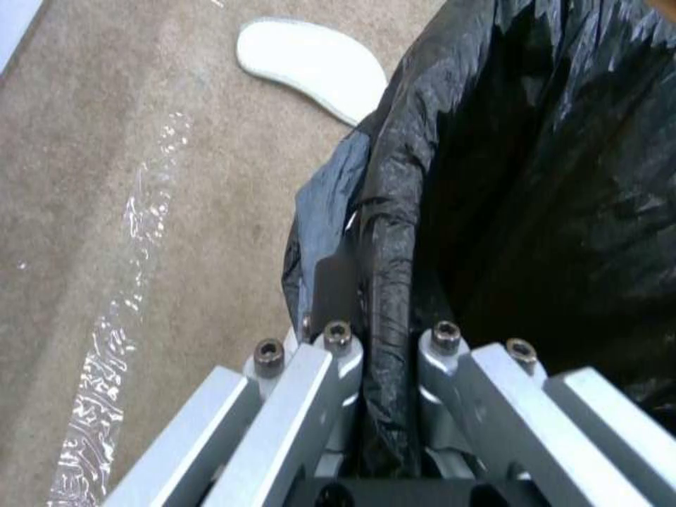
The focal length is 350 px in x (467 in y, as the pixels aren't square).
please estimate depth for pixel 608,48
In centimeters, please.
14.5 centimeters
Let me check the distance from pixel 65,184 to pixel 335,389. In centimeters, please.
49.6 centimeters
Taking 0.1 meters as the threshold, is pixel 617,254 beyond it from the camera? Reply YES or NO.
YES
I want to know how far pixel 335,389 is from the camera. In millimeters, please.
87 millimeters
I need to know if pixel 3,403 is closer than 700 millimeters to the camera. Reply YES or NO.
YES
